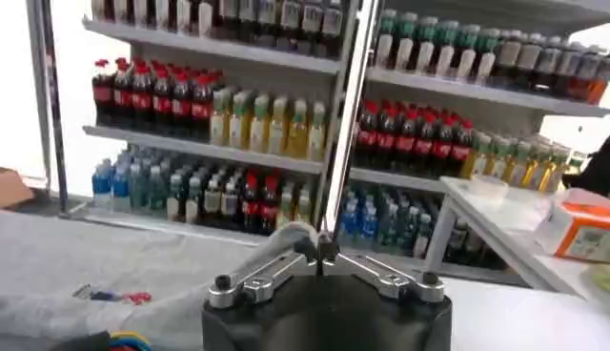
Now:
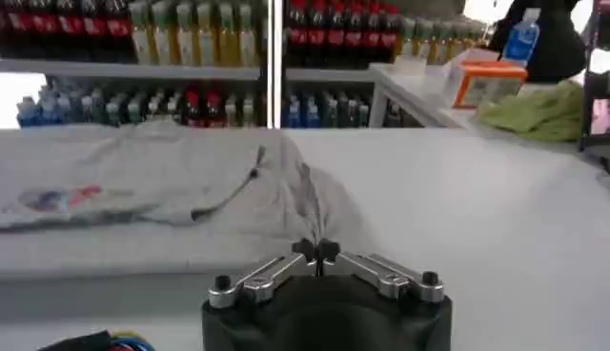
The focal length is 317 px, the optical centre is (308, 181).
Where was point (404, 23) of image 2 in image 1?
[479, 138]
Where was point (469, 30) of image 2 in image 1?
[551, 152]
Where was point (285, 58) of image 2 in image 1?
[350, 157]
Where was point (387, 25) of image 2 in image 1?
[460, 137]
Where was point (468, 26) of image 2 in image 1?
[550, 148]
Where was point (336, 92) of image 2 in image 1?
[398, 195]
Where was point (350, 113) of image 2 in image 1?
[410, 220]
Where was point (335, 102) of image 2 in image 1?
[396, 207]
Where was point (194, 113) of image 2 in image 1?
[251, 196]
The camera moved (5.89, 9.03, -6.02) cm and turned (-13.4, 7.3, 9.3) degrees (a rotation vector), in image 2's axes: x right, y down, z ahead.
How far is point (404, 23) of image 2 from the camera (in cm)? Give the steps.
In image 1: (479, 138)
Lens distortion: small
With the camera's turn undone = (479, 138) rotated by (13.4, -7.3, -9.3) degrees = (425, 39)
Disparity in x = 425 − 404 = 21 px
Pixels from centre = 425 − 308 = 117 px
Depth = (focal length × move right − pixels from centre × move ahead) ÷ disparity = (317 × 5.89 − 117 × (-6.02)) ÷ 21 = (1867.13 − (-704.34)) ÷ 21 = 2571.47 ÷ 21 = 122.5 cm
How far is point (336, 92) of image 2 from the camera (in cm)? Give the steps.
In image 1: (398, 195)
Lens distortion: small
With the camera's turn undone = (398, 195) rotated by (13.4, -7.3, -9.3) degrees = (352, 109)
Disparity in y = 109 − 92 = 17 px
Pixels from centre = 109 − 181 = -72 px
Depth = (focal length × move down − pixels from centre × move ahead) ÷ disparity = (317 × 9.03 − (-72) × (-6.02)) ÷ 17 = (2862.51 − 433.44) ÷ 17 = 2429.07 ÷ 17 = 142.9 cm
